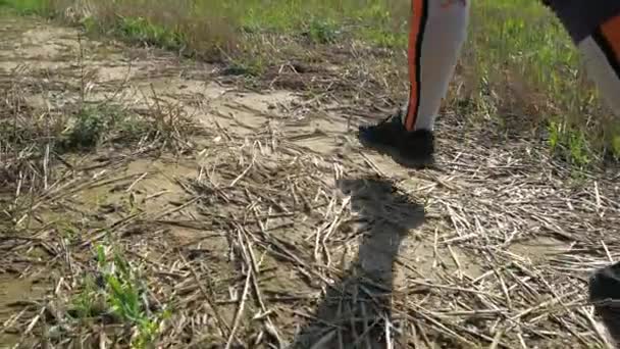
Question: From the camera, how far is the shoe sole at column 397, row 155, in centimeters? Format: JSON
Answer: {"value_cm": 304.8}

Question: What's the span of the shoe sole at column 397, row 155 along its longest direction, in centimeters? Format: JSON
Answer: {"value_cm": 26.0}

